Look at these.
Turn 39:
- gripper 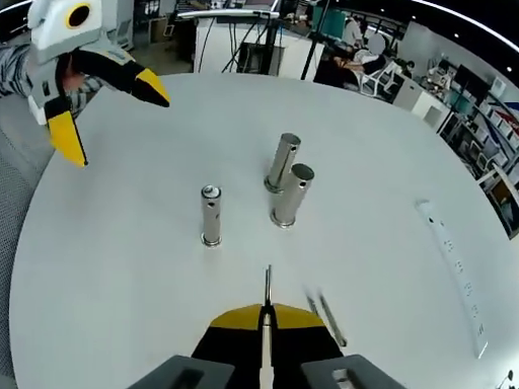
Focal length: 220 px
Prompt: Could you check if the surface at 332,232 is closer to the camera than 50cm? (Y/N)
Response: Y

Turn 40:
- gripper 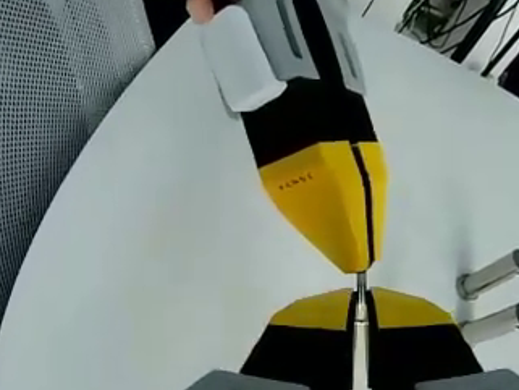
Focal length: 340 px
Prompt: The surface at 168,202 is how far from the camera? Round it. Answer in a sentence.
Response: It's roughly 24cm from the lens.

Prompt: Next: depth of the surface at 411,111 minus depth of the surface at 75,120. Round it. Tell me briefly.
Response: 10cm farther.

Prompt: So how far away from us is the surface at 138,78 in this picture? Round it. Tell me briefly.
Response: Roughly 29cm from the viewpoint.

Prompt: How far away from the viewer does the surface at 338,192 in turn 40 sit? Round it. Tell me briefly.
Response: 10cm from the camera.

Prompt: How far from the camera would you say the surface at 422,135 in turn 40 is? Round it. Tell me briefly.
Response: Depth: 34cm.

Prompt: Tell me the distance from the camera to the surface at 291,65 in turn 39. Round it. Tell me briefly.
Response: Close to 176cm.

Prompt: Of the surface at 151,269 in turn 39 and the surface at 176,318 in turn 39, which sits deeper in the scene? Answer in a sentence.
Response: The surface at 151,269 in turn 39 sits farther back.

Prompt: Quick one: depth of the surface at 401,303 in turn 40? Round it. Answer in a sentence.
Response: The depth is 10cm.

